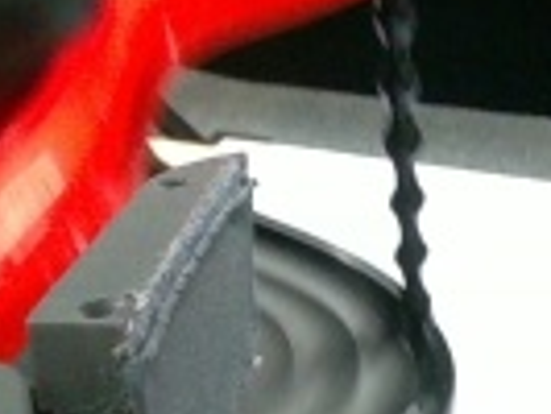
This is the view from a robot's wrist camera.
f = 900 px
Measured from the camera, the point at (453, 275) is 58.6 cm away.
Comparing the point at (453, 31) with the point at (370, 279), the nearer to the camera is the point at (370, 279).
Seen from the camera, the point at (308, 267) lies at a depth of 41.6 cm.
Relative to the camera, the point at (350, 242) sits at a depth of 62.7 cm.
